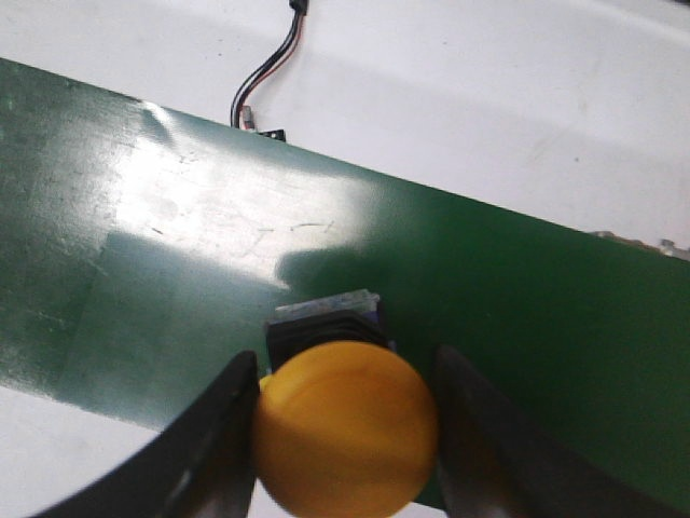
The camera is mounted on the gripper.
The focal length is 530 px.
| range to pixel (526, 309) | 25.8 cm. |
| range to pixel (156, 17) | 32.5 cm. |
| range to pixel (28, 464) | 31.1 cm. |
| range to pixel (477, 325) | 25.7 cm. |
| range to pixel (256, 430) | 9.7 cm. |
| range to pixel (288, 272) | 25.3 cm. |
